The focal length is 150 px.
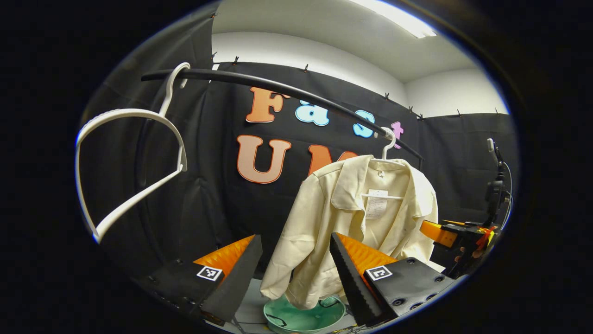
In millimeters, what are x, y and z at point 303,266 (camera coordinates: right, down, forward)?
(23, 334, 362)

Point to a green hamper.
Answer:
[303,318]

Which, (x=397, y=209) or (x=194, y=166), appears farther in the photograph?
(x=194, y=166)

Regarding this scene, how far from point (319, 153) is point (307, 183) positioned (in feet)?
1.81

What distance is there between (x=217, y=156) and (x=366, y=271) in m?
0.99

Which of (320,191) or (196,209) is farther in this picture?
(196,209)

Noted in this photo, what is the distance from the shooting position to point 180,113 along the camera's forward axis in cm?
56.1

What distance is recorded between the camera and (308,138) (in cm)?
88.6

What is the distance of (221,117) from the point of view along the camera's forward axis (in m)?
0.84

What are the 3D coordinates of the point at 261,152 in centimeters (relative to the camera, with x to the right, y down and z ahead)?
(-20.6, -11.7, 87.3)

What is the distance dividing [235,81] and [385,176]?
381 millimetres

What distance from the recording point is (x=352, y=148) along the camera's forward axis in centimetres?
91.4

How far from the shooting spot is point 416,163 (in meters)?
0.94

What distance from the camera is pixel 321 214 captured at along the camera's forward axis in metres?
0.35

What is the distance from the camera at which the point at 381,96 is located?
0.95 metres

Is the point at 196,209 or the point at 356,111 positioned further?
the point at 356,111

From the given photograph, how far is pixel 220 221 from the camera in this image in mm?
892

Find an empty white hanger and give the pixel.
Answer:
[124, 162]

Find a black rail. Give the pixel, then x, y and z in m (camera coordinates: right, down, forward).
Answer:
(287, 90), at (-0.014, -0.134, 0.194)

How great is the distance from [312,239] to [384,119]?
1091mm

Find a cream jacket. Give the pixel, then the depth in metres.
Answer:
[343, 218], 0.316 metres
